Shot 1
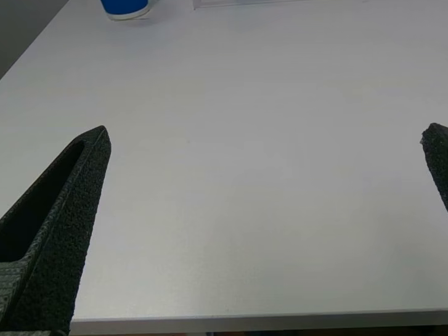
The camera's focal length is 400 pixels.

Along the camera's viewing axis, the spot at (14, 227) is 0.085 m out.
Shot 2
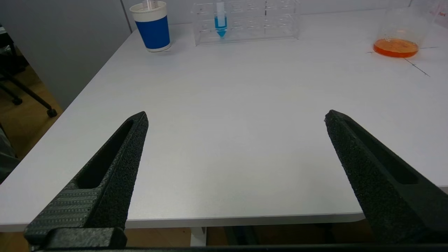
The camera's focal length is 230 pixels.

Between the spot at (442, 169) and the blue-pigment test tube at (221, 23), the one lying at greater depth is the blue-pigment test tube at (221, 23).
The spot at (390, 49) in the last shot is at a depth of 0.416 m.
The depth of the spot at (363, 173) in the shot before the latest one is 0.281 m.
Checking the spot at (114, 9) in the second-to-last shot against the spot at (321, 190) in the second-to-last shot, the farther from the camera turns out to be the spot at (114, 9) in the second-to-last shot.
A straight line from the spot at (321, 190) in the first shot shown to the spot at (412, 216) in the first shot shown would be 0.060 m long.
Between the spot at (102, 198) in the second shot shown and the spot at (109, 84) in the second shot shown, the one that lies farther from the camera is the spot at (109, 84) in the second shot shown.
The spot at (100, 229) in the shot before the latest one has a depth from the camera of 0.273 m.
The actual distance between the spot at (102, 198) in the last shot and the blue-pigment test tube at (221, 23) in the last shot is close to 0.515 m.
